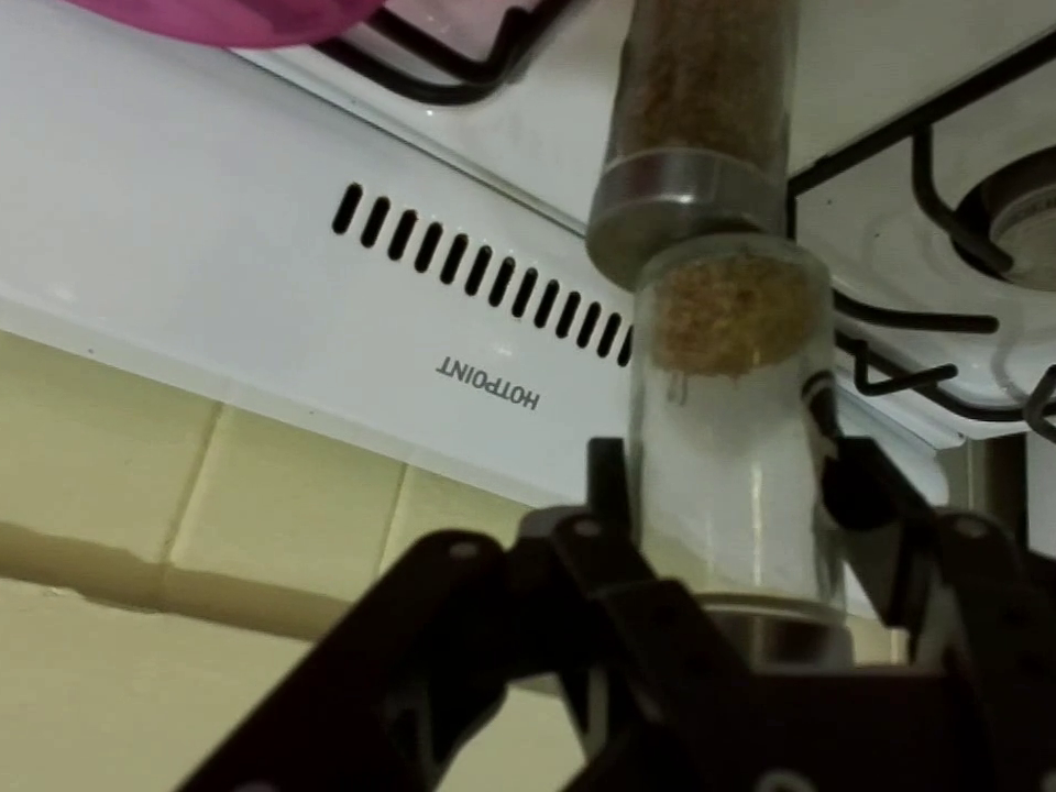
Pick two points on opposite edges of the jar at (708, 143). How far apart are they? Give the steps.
True size ≈ 4.0 cm
Edge pixels: (609, 137), (786, 149)
Size in pixels = √((786 − 609)² + (149 − 137)²) = 177 px
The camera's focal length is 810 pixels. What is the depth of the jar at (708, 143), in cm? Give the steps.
Distance from the camera = focal length × true size / size in pixels = 810 × 4.0 / 177 = 18.3 cm
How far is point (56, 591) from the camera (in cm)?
27.0
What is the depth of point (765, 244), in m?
0.167
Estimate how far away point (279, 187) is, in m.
0.275
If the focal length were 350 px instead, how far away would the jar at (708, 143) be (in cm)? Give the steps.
Distance from the camera = focal length × true size / size in pixels = 350 × 4.0 / 177 = 7.9 cm
